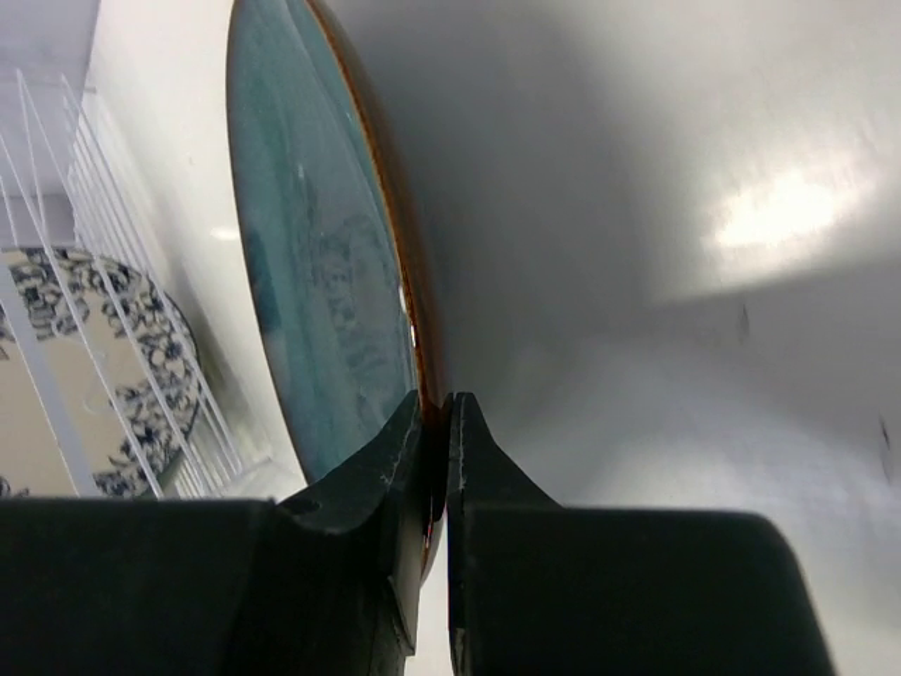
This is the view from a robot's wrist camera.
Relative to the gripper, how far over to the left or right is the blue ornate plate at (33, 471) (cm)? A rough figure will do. 28 cm to the left
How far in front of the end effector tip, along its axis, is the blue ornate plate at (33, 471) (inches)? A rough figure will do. approximately 3 in
